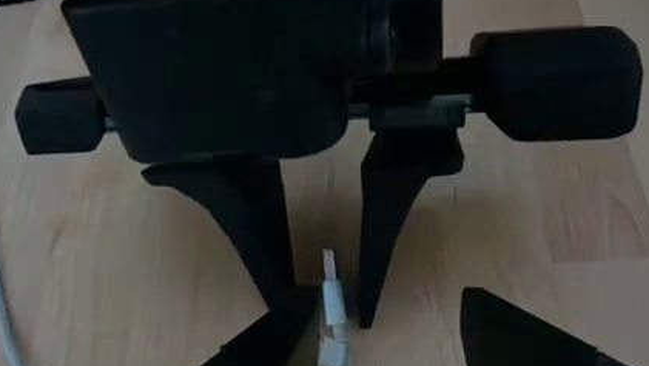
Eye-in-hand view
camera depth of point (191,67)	10.9 cm
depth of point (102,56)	11.0 cm
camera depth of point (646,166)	21.1 cm
